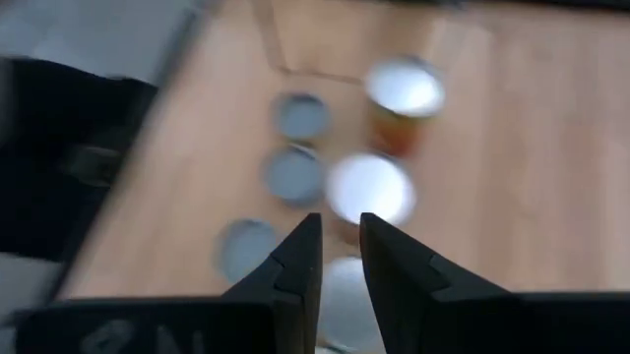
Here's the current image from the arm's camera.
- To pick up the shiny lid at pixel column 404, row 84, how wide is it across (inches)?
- Best guess: 2.7 inches.
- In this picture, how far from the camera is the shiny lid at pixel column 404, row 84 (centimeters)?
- Maybe 29.6 centimeters.
